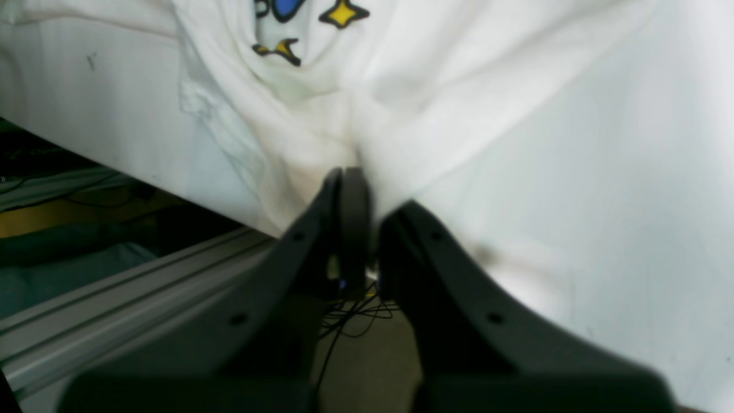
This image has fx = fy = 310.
Question: I need to know which is nearer the camera, the spot at (89, 317) or the spot at (347, 241).
Answer: spot at (347, 241)

Question: Distance of the spot at (609, 244) from the lens? [mm]
Answer: 133

Question: Give me the direct distance from the spot at (347, 241) to the spot at (119, 101). [mm]
Answer: 302

Question: depth from camera for the spot at (119, 101)
[mm]
Answer: 276

